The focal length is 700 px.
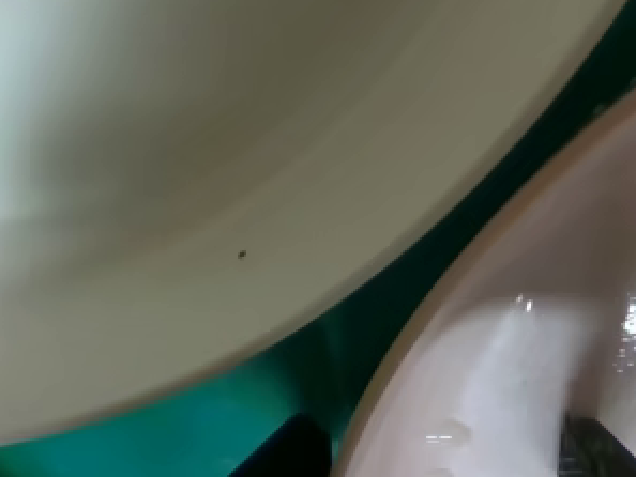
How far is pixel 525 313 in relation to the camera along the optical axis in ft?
0.260

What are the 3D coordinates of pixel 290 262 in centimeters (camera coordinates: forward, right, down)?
(7.3, -0.2, 0.2)

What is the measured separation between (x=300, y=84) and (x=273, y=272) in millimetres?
21

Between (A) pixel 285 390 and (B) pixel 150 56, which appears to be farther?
(A) pixel 285 390

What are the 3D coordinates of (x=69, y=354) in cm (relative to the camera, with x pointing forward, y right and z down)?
(7.9, -2.5, 1.2)

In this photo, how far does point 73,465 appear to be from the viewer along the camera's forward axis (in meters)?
0.118

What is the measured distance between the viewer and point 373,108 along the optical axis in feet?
0.239

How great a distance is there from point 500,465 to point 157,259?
5.1 centimetres

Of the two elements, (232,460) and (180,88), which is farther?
(232,460)

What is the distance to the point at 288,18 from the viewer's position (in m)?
0.074

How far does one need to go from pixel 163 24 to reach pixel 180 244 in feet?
0.079

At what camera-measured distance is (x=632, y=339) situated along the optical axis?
8.1cm

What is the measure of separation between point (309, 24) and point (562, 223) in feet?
0.113

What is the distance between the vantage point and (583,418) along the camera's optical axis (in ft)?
0.289

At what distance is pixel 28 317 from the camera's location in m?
0.085

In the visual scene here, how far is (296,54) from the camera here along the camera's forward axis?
0.075 meters

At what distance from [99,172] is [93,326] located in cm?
1.8

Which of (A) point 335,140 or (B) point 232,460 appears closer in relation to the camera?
(A) point 335,140

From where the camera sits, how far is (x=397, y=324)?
0.091 meters

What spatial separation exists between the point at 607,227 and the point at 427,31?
0.029 metres

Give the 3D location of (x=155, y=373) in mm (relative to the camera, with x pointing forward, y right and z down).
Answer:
(72, -15, 13)
